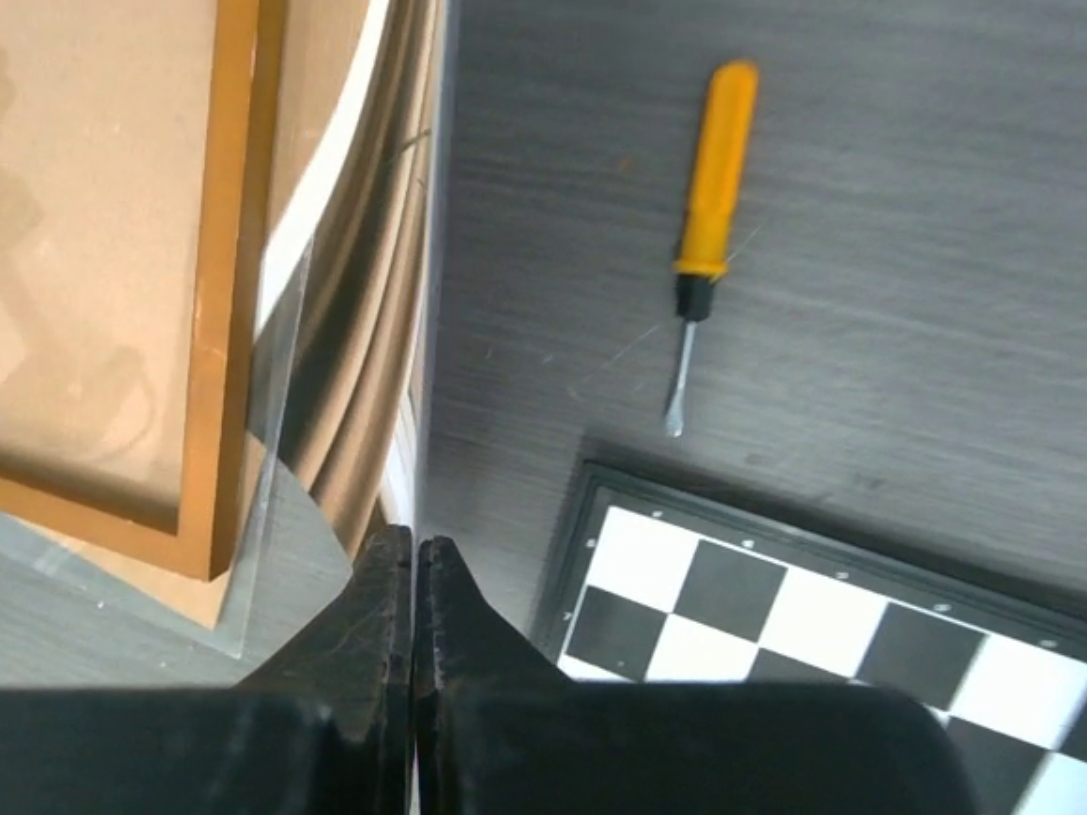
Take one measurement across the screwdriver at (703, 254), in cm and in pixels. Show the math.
True size ≈ 13.9 cm
Edge pixels: (669, 434), (740, 61)
Apparent size = √((740 − 669)² + (434 − 61)²) = 380 px
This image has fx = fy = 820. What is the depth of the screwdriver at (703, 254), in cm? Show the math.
Depth = focal length × true size ÷ apparent size = 820 × 13.9 ÷ 380 = 30.0 cm
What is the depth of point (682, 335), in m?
0.322
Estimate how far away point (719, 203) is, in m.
0.295
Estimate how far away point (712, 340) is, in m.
0.319
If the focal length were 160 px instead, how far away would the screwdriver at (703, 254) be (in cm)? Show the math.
Depth = focal length × true size ÷ apparent size = 160 × 13.9 ÷ 380 = 5.9 cm
